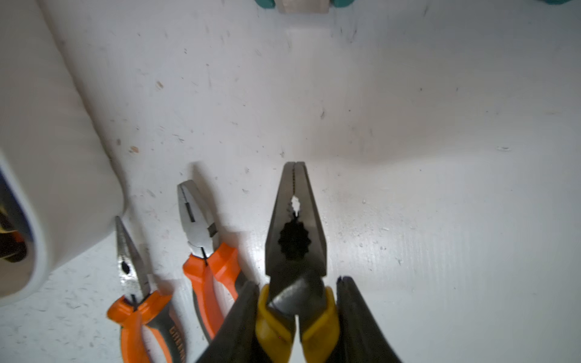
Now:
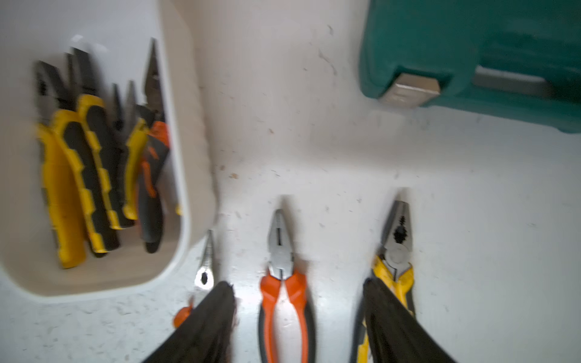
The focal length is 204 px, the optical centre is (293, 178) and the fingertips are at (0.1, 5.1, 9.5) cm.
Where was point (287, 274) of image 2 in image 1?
[210, 251]
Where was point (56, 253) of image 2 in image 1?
out of view
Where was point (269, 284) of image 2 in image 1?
[193, 265]
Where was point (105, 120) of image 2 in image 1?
out of view
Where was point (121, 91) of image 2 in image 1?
out of view
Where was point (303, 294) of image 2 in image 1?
[232, 269]
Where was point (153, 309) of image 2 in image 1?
[99, 300]
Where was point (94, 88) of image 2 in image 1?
out of view
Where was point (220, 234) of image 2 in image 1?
[138, 218]
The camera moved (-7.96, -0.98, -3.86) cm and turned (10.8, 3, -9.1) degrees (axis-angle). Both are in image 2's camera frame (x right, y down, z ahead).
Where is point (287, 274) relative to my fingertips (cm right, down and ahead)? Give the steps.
Match in image 1: (210, 251)
Lens distortion: small
Without the rotation = (210, 251) rotated by (-10.8, -3, 9.1) degrees = (174, 283)
Shift in x = 174 - 287 = -113 px
Pixels from centre = 174 - 293 = -119 px
Depth = (focal length × move right - pixels from centre × move ahead) / shift = (204 × (-7.96) - (-119) × (-3.86)) / (-113) = (-1623.84 - 459.34) / (-113) = -2083.18 / (-113) = 18.4 cm
Right of the camera ≈ -0.5 cm
Down from the camera ≈ 8.2 cm
Offset = (right, down, depth) - fingertips = (-0.5, 8.2, 18.4) - (0.1, 5.1, 9.5) = (-0.6, 3.1, 8.9) cm
If I closed now, would that point be between the fingertips? no
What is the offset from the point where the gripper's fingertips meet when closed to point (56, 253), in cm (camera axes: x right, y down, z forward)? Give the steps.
Match in image 1: out of view, so can't triangulate
Depth by eye ≈ 17.3 cm
Right of the camera ≈ -20.2 cm
Down from the camera ≈ 6.0 cm
Offset = (right, down, depth) - fingertips = (-20.2, 6.0, 17.3) - (0.1, 5.1, 9.5) = (-20.3, 0.9, 7.8) cm
If I closed now, would that point be between the fingertips? no
